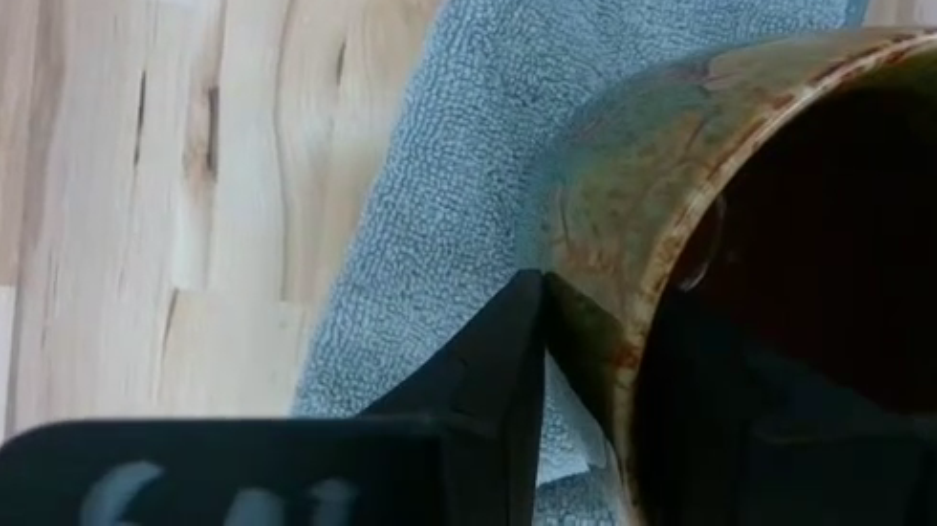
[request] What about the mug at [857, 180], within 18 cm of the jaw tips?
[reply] yes
